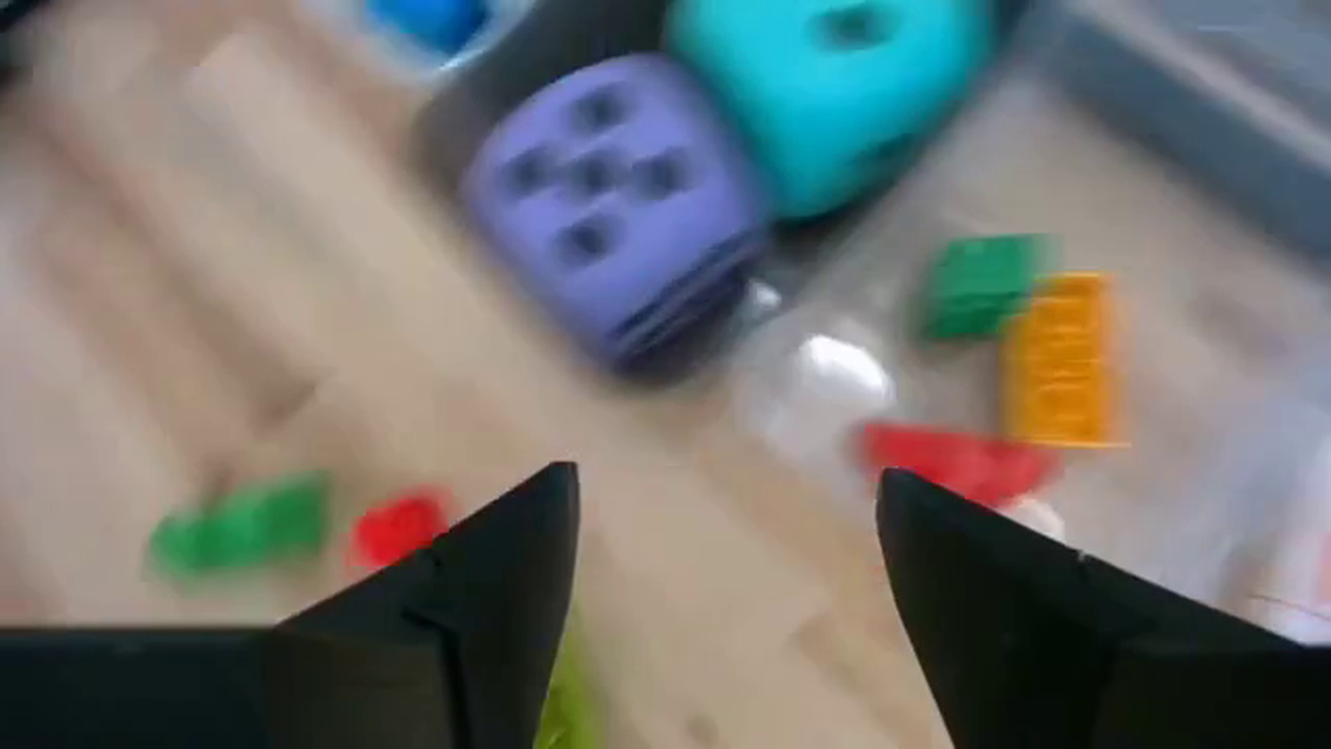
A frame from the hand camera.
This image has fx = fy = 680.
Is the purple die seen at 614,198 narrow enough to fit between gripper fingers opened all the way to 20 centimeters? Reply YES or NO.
YES
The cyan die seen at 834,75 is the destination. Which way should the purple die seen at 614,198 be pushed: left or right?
right
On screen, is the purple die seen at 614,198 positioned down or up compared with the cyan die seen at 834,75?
down
